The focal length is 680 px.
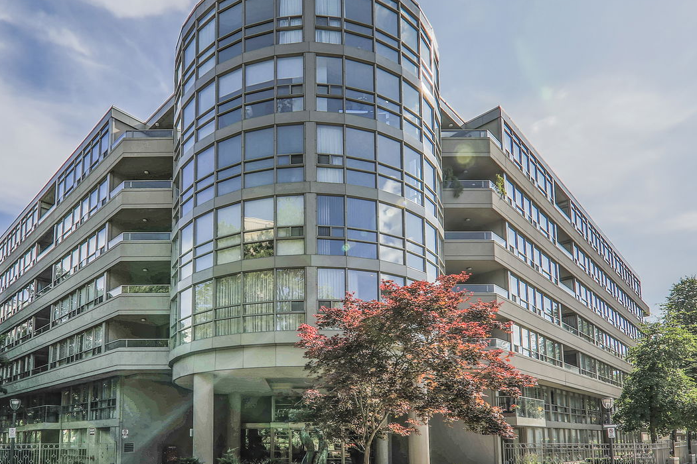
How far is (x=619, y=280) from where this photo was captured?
228 feet

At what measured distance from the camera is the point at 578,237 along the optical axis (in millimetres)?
52566

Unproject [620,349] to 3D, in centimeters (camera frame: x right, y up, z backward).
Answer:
(2512, -1088, -6437)

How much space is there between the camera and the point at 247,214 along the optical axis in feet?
84.9

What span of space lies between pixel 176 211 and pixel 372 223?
9.77 metres

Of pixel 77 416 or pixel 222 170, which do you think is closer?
pixel 222 170

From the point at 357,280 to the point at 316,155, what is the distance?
198 inches

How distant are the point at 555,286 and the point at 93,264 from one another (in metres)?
28.3

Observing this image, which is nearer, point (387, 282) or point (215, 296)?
point (387, 282)

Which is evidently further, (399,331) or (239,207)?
(239,207)

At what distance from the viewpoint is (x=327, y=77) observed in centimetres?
2698

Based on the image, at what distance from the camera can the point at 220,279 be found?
85.7 feet

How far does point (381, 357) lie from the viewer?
16.8 m

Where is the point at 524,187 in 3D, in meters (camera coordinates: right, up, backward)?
(10.51, 2.70, -41.22)

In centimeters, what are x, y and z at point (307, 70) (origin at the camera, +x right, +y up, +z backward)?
(-166, 643, -2676)

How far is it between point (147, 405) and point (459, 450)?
15694 mm

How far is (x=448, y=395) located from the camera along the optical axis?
16806mm

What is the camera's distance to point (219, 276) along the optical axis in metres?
26.1

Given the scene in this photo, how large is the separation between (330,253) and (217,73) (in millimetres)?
9588

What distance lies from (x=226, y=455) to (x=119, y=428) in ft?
54.8

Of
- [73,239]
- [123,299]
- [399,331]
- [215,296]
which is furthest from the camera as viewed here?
[73,239]

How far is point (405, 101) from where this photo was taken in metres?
28.8

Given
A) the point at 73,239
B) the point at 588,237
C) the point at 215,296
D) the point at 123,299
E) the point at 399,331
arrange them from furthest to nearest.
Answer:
the point at 588,237
the point at 73,239
the point at 123,299
the point at 215,296
the point at 399,331
